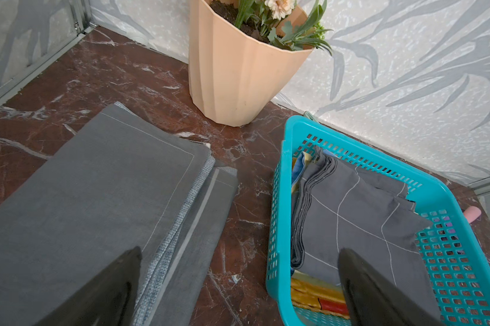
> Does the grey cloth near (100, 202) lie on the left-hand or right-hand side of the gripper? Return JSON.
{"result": "left"}
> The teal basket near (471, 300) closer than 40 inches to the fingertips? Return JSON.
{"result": true}
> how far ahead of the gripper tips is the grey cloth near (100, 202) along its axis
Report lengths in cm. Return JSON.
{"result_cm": 12.9}
